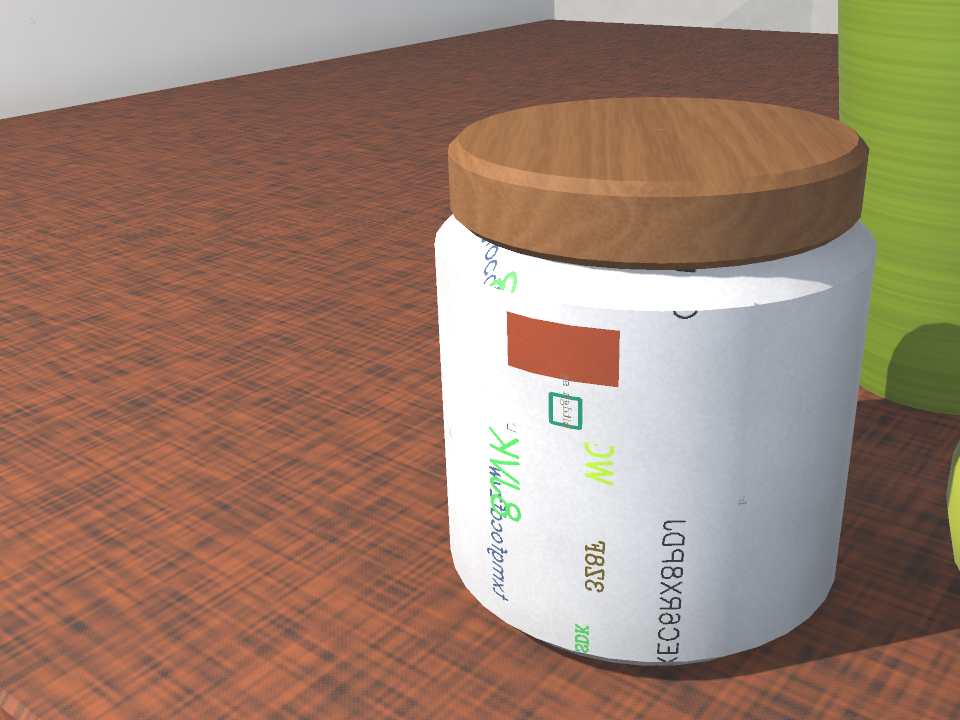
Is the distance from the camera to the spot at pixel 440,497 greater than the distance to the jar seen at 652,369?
Yes
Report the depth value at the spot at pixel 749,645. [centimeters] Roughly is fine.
20 cm
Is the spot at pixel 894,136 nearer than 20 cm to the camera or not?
No
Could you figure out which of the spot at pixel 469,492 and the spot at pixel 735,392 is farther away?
The spot at pixel 469,492
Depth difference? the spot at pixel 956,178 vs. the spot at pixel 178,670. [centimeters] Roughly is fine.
6 cm
